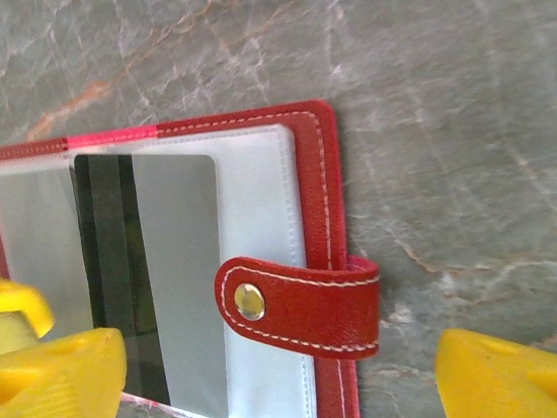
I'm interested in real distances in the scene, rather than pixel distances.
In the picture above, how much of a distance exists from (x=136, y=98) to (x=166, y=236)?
0.047 metres

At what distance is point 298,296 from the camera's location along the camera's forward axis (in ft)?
0.315

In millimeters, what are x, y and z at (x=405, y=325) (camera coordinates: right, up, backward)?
(34, -31, -105)

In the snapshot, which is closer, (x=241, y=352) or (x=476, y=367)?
(x=476, y=367)

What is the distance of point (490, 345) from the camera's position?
8.1 cm

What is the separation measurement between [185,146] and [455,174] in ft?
0.247

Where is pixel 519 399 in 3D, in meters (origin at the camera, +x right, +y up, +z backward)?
(0.039, -0.031, -0.064)

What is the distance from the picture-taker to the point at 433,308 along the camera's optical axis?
0.101 m

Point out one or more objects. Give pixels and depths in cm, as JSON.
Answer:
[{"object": "card holder", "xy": [326, 212], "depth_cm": 10.3}, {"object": "grey card", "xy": [174, 283], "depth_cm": 12.6}]

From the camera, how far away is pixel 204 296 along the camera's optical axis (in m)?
0.122

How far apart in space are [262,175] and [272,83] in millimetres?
26

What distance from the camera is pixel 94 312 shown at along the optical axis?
146mm

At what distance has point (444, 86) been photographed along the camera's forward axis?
90 millimetres

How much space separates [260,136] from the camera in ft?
0.352

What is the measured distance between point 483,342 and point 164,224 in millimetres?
91

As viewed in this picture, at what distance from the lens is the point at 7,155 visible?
165mm

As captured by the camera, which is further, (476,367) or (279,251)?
(279,251)

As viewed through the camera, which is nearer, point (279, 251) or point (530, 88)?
point (530, 88)
